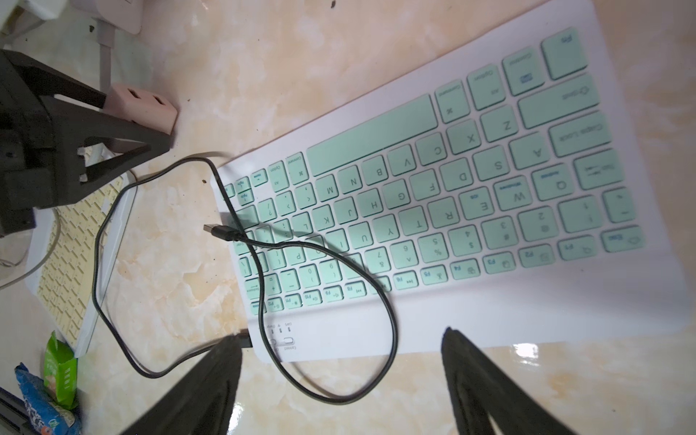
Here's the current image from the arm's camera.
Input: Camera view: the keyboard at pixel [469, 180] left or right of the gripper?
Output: Going by the photo, right.
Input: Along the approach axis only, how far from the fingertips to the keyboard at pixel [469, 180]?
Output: 0.068 metres in the pointing direction.
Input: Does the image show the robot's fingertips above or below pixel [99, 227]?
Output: In the image, the robot's fingertips are below pixel [99, 227].
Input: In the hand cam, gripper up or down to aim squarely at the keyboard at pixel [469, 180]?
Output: Up, in the image.
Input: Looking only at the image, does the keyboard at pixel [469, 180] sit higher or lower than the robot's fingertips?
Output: In the image, the keyboard at pixel [469, 180] appears higher than the robot's fingertips.
